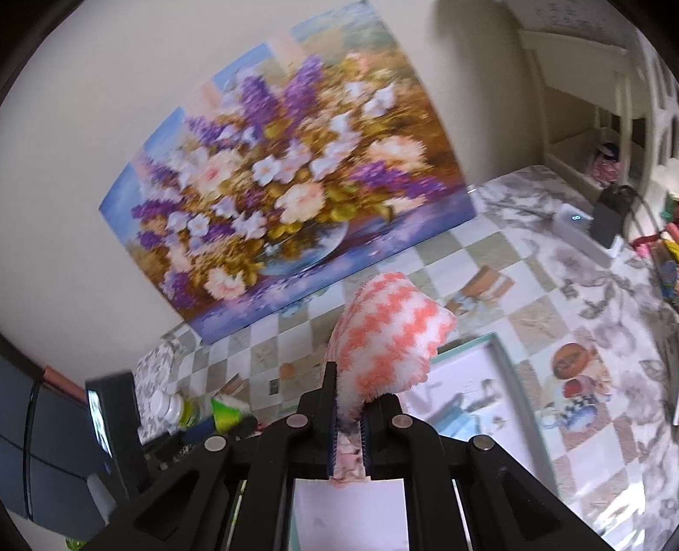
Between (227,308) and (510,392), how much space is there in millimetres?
475

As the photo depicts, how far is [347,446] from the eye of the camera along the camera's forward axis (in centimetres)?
24.1

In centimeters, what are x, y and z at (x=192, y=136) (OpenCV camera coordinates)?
(-22.1, -21.6, 31.7)

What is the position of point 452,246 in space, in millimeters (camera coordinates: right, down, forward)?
(168, -45, 372)

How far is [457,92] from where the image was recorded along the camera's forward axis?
1.114 ft

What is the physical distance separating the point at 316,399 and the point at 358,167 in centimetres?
33.2

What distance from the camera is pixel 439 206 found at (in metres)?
0.38

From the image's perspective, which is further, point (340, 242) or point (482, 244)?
point (340, 242)

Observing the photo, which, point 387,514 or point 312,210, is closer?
point 387,514

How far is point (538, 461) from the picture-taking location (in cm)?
15.5

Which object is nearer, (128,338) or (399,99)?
(399,99)

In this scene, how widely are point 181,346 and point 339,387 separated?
0.65 m

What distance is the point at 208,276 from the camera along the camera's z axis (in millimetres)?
436

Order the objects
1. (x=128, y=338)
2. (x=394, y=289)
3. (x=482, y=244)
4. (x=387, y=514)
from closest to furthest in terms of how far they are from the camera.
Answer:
(x=394, y=289) < (x=387, y=514) < (x=482, y=244) < (x=128, y=338)

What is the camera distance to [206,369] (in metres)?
0.48

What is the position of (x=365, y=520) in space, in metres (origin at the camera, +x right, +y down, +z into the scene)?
(0.028, 0.268, 0.197)

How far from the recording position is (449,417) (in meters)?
0.22

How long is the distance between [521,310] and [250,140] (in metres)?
0.42

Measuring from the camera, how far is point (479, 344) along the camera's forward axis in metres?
0.26

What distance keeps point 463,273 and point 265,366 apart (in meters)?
0.34

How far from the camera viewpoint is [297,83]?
29.0cm

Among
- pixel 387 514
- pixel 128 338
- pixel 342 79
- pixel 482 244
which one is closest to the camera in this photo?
pixel 387 514

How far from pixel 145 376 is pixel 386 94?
0.93 m
